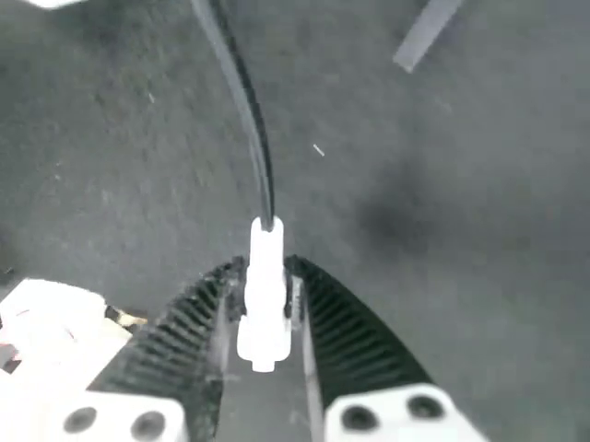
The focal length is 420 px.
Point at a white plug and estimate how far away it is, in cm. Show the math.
Pixel: (265, 327)
Opposite edges: (264, 231), (264, 372)
Apparent span = 372 - 231 = 141 px
Real span ≈ 4.4 cm
Distance from the camera = focal length · real span / apparent span = 420 · 4.4 / 141 = 13.1 cm
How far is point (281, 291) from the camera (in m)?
0.124
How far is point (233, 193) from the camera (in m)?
0.163
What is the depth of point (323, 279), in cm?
12.2
